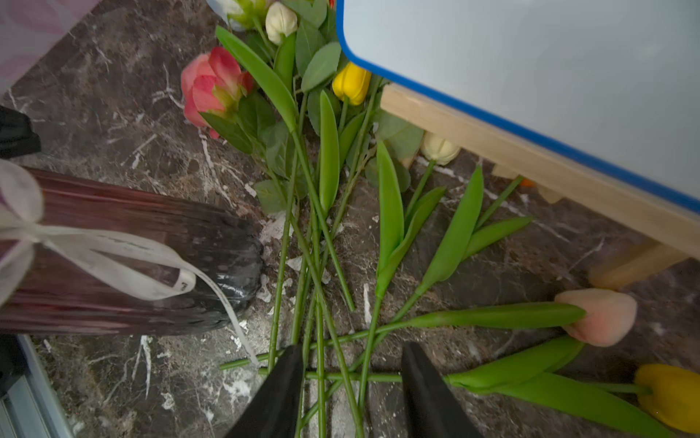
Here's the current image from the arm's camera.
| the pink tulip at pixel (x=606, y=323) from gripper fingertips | 19.1 cm |
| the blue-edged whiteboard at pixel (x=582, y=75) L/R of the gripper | Right |
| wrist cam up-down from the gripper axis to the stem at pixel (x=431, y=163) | Up: 2.9 cm |
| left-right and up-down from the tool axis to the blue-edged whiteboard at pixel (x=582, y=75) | Right: 11.3 cm, up: 9.3 cm |
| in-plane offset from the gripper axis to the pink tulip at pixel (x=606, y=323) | Right: 17.6 cm, down: 4.5 cm |
